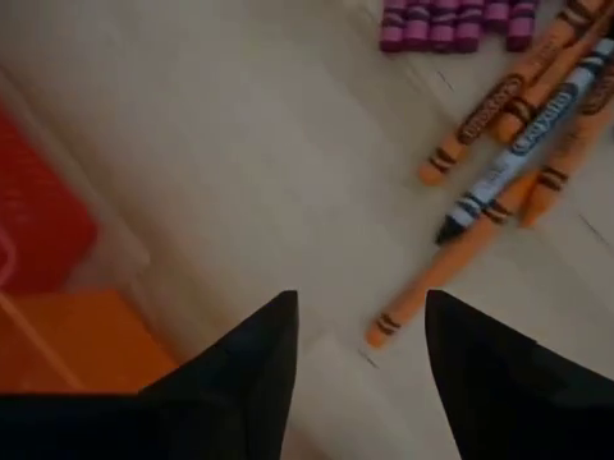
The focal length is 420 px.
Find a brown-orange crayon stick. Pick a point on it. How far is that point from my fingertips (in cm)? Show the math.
Where the fingertips would meet: pixel (364, 303), depth ≈ 10.9 cm
Brown-orange crayon stick: pixel (452, 260), depth ≈ 16.0 cm
Ahead = object depth − fingertip depth = 16.0 − 10.9 = 5.1 cm
Right of the fingertips ≈ 3.8 cm
Down from the fingertips ≈ -0.8 cm
Total distance = √(ahead² + right² + down²) = √(5.1² + 3.8² + (-0.8)²) = 6.4 cm
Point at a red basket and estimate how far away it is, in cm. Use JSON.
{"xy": [5, 230], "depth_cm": 15.3}
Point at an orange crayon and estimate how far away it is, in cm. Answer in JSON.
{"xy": [576, 19], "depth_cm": 13.4}
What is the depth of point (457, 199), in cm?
16.1
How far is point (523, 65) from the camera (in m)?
0.141
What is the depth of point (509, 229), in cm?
15.8
